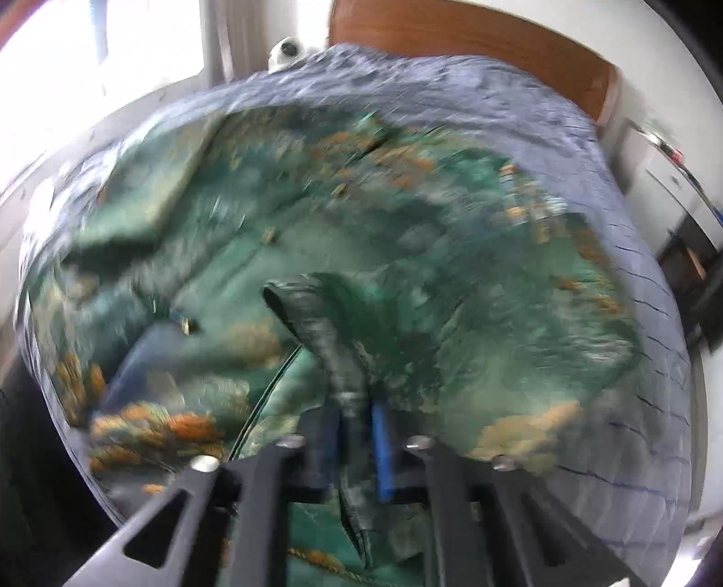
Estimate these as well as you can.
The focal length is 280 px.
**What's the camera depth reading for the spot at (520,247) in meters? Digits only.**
0.206

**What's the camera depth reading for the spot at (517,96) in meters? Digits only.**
0.917

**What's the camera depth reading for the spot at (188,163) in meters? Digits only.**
0.290

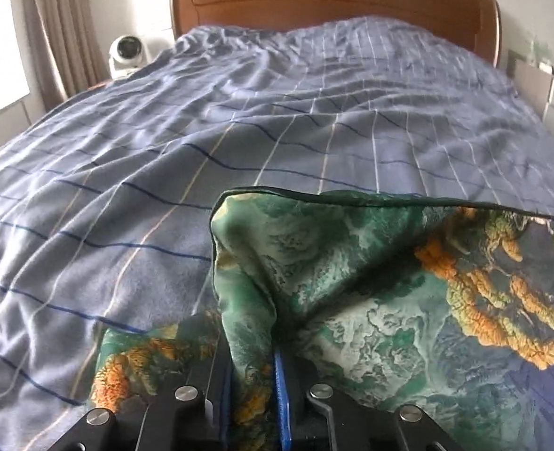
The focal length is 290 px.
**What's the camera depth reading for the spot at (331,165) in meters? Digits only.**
0.264

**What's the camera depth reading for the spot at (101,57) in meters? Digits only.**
1.641

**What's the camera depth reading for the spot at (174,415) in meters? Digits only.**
0.059

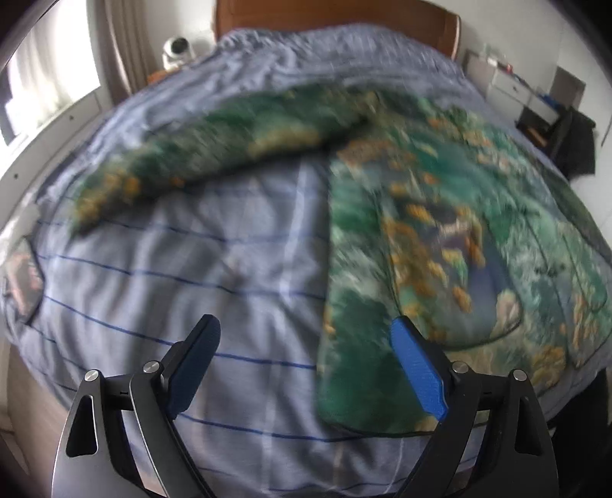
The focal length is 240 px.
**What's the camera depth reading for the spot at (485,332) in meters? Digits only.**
0.136

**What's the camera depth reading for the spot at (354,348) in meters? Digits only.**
0.127

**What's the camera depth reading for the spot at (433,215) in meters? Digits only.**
0.195

